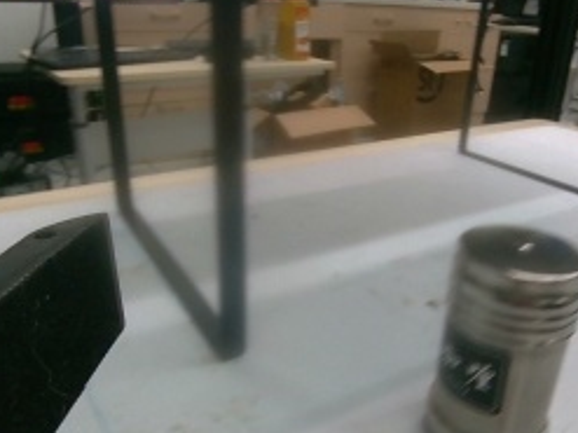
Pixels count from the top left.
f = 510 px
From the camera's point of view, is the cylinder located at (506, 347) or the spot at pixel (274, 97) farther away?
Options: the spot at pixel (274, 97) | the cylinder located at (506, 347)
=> the spot at pixel (274, 97)
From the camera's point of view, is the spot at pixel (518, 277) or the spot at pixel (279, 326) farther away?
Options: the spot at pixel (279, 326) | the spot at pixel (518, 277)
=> the spot at pixel (279, 326)
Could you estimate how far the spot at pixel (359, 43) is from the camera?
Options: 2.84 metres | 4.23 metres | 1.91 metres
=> 2.84 metres
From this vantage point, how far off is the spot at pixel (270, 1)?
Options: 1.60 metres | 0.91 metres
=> 1.60 metres
